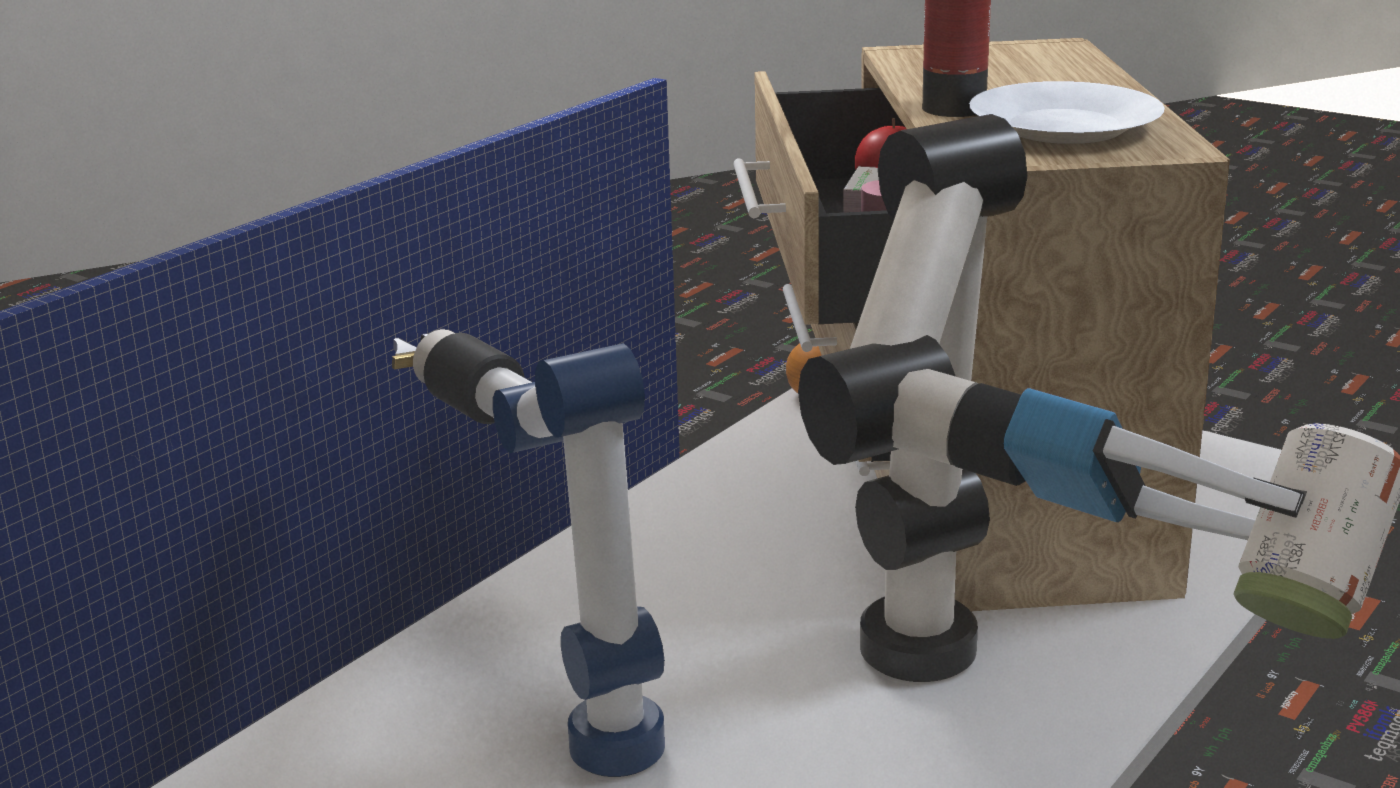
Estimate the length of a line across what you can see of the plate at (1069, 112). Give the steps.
Physical size ~ 16.6 cm
Endpoints: (974, 112), (1163, 112)
Size in pixels = 1163 - 974 = 189 px
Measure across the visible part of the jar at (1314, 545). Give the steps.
Physical size ~ 13.0 cm
Endpoints: (1285, 627), (1355, 431)
Size in pixels = sqrt((1355 - 1285)**2 + (627 - 431)**2) = 208 px
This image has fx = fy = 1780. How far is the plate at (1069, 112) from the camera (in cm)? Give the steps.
Distance from the camera = focal length * physical size / size in pixels = 1780 * 16.6 / 189 = 156.3 cm
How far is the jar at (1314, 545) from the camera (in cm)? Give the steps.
Distance from the camera = focal length * physical size / size in pixels = 1780 * 13.0 / 208 = 111.2 cm
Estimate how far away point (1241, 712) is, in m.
2.895
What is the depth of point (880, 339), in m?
1.270
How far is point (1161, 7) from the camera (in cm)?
608.8
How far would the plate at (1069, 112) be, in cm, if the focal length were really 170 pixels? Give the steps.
Distance from the camera = focal length * physical size / size in pixels = 170 * 16.6 / 189 = 14.9 cm
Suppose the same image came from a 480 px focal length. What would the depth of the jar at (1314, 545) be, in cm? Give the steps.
Distance from the camera = focal length * physical size / size in pixels = 480 * 13.0 / 208 = 30.0 cm
